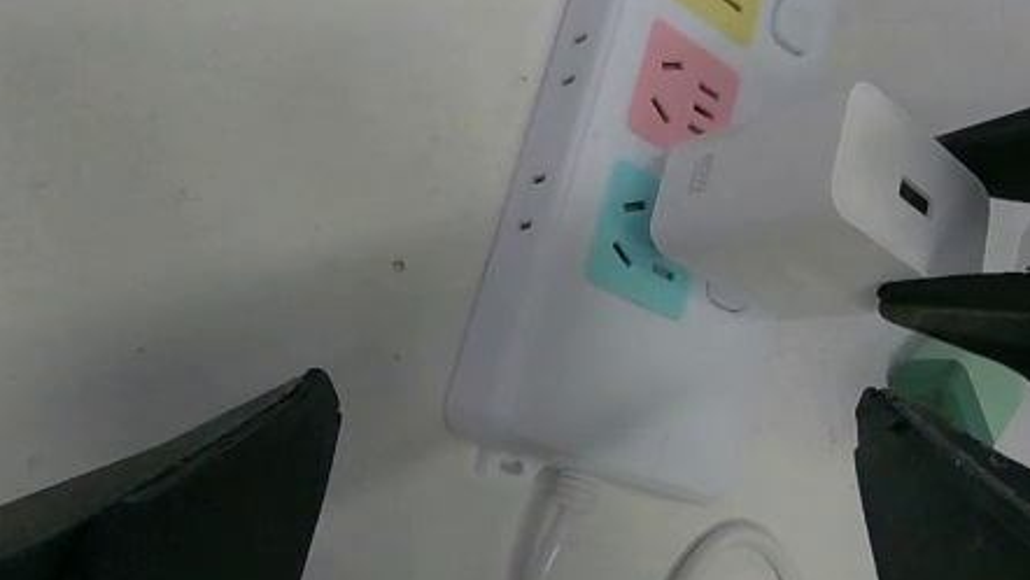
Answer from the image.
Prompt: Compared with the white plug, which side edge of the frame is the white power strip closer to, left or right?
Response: left

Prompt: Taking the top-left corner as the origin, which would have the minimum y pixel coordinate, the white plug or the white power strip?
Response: the white plug

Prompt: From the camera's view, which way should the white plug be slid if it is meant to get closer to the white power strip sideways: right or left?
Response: left

